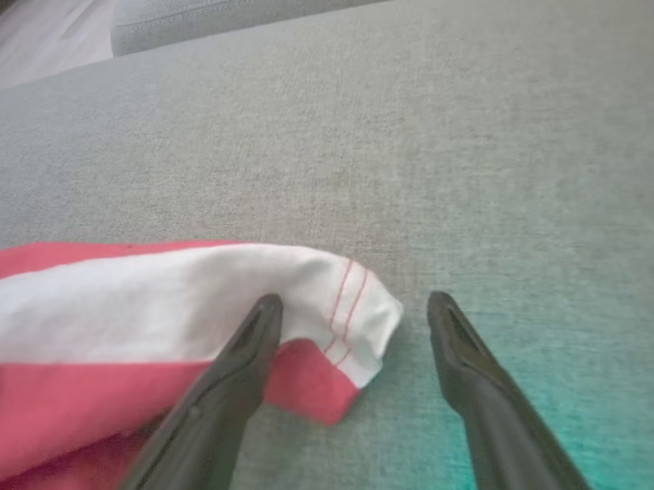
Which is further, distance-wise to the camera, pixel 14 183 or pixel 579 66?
pixel 14 183

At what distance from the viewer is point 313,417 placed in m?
0.099

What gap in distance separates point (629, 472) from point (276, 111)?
0.631 ft

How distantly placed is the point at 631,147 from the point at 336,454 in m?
0.146

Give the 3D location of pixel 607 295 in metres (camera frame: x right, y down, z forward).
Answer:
(0.082, 0.015, 0.099)

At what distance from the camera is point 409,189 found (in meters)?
0.138

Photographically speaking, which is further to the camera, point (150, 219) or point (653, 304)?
point (150, 219)

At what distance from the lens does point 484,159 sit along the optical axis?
0.137 meters

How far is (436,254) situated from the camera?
119mm

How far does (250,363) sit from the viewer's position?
3.14 inches

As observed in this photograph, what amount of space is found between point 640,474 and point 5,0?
3237 millimetres

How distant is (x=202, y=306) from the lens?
9.3 cm

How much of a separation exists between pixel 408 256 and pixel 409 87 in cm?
9.5

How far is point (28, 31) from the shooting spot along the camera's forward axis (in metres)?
1.724

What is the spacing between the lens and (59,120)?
256mm

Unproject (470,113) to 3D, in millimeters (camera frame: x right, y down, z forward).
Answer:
(61, -56, 154)

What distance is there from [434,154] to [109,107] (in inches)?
8.52

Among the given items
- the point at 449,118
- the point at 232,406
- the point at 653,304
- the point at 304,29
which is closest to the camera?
the point at 232,406

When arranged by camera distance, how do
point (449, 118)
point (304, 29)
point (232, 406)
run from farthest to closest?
point (304, 29) → point (449, 118) → point (232, 406)

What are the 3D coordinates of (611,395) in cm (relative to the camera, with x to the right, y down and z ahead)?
(7.4, 3.9, 8.5)

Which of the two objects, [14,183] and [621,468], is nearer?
[621,468]

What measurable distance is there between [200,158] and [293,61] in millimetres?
86

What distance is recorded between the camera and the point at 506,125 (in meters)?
0.145
